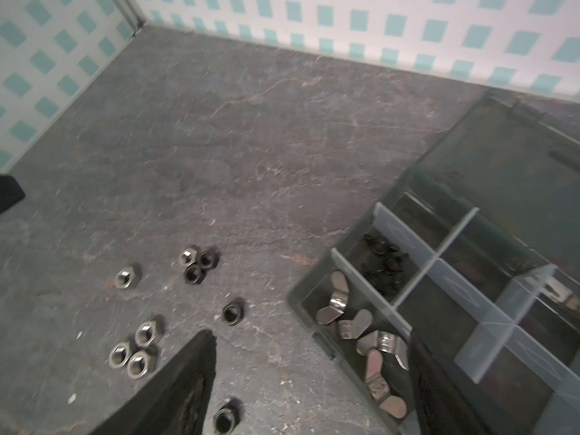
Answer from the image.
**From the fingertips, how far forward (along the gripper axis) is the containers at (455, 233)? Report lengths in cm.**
The approach-axis offset between the TCP and the containers at (455, 233) is 13.5cm.

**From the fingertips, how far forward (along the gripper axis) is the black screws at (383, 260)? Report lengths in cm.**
The approach-axis offset between the TCP and the black screws at (383, 260) is 16.3cm.

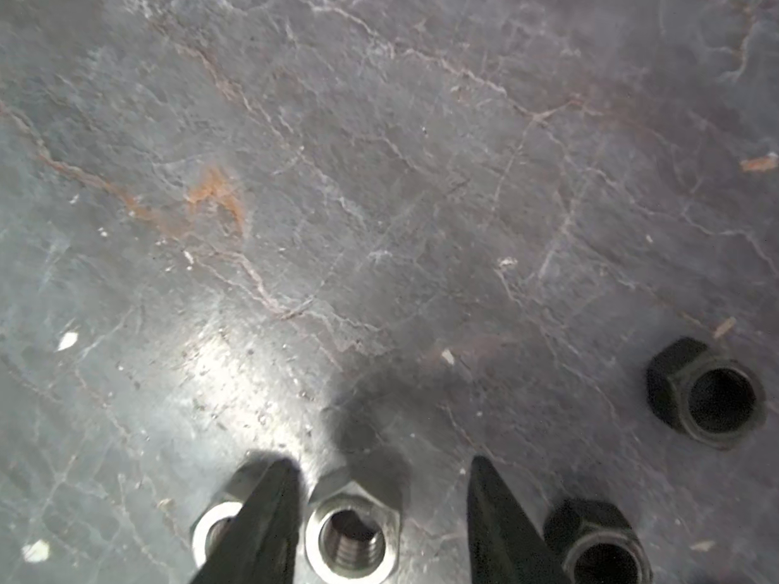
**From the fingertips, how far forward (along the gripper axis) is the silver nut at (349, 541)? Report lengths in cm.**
The approach-axis offset between the TCP and the silver nut at (349, 541) is 0.7cm.

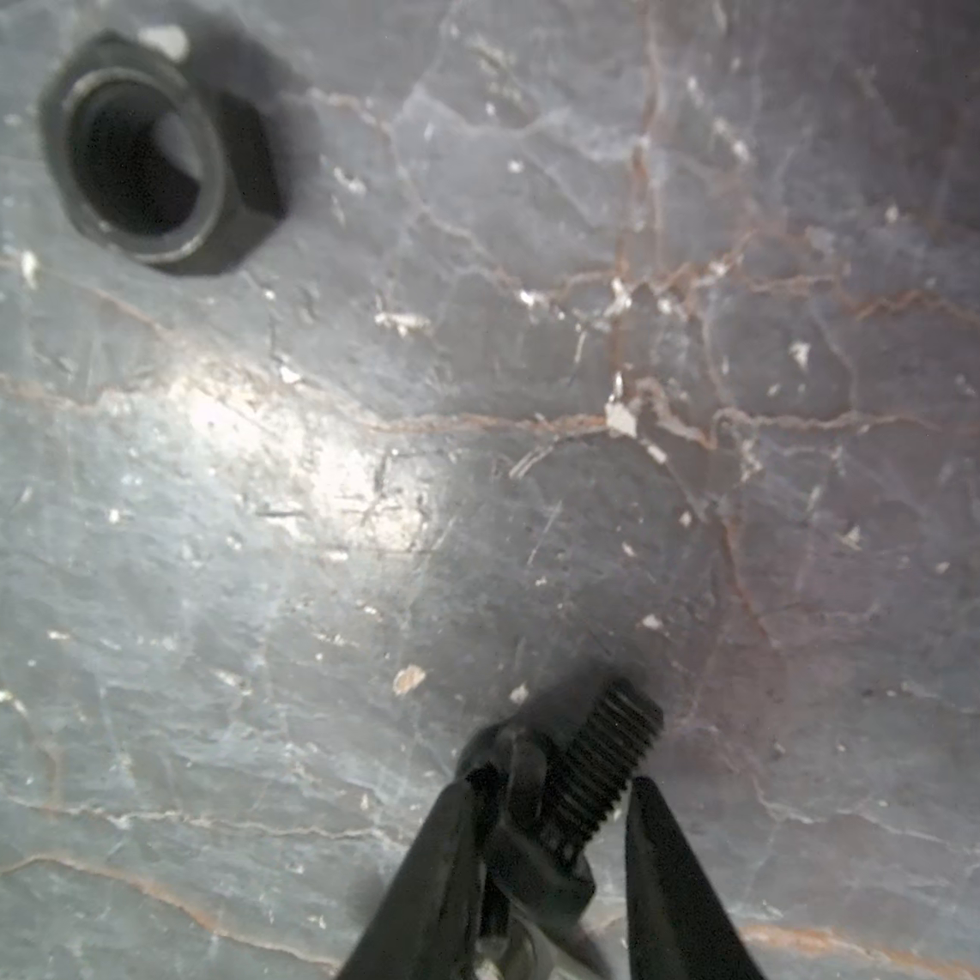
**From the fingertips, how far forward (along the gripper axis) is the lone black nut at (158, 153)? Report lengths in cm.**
The approach-axis offset between the TCP and the lone black nut at (158, 153) is 1.7cm.

